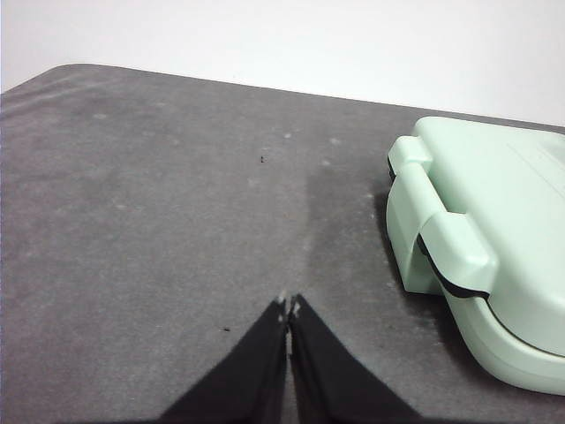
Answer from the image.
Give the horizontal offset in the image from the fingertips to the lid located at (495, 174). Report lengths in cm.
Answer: Right: 14.7 cm.
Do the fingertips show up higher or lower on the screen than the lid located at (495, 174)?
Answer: Lower.
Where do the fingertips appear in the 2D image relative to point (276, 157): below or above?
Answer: Below.
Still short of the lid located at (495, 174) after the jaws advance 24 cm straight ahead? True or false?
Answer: False.
